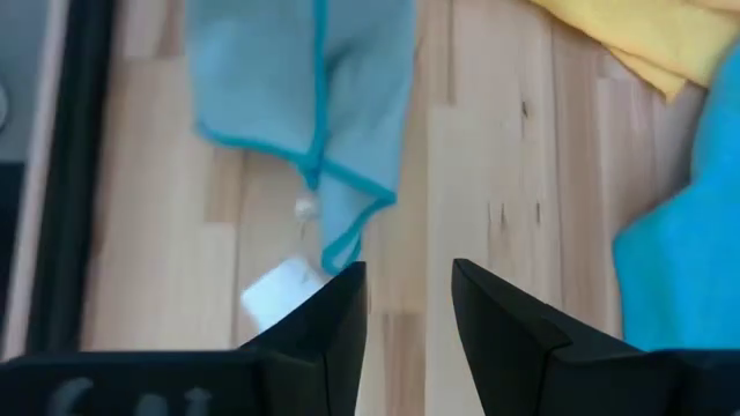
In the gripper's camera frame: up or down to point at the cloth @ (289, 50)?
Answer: Move the hand up.
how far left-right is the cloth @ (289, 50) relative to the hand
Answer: For the cloth @ (289, 50): 5.6 cm left.
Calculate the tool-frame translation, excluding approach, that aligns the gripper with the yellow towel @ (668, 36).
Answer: You'd move 21.5 cm right and 8.5 cm up.
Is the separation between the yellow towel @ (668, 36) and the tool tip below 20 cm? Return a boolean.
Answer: False
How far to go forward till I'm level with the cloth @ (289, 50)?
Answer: Looks like 12.5 cm.
